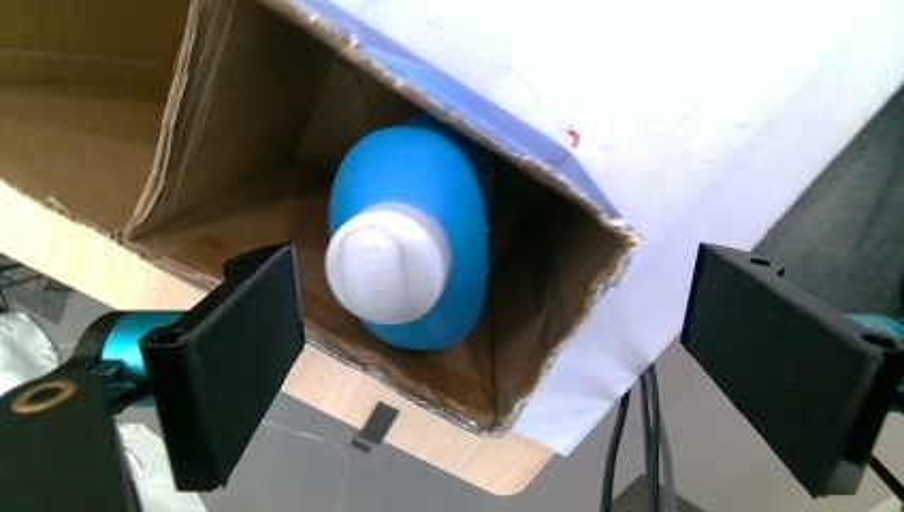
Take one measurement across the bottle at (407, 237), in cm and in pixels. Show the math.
Physical size ≈ 7.9 cm
Edge pixels: (407, 124), (407, 346)
Apparent size = 346 − 124 = 222 px
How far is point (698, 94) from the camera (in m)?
0.281
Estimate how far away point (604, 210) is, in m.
0.145
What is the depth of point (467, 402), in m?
0.187
